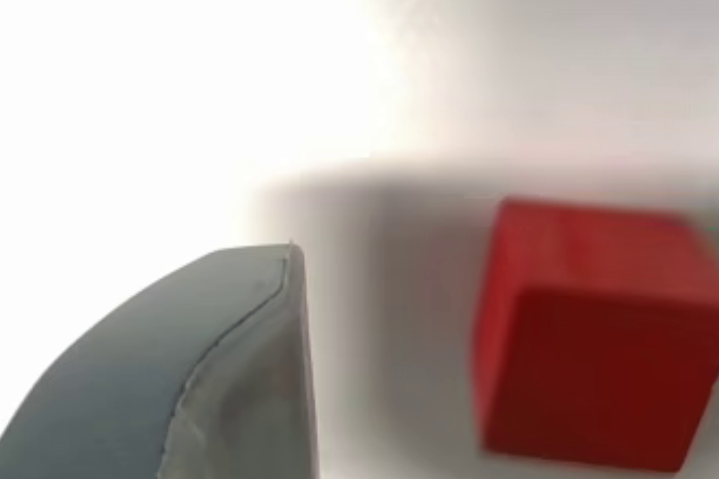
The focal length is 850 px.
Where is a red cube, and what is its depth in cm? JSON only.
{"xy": [609, 313], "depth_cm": 15.0}
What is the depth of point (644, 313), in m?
0.150
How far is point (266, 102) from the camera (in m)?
0.177
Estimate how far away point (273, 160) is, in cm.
18.4
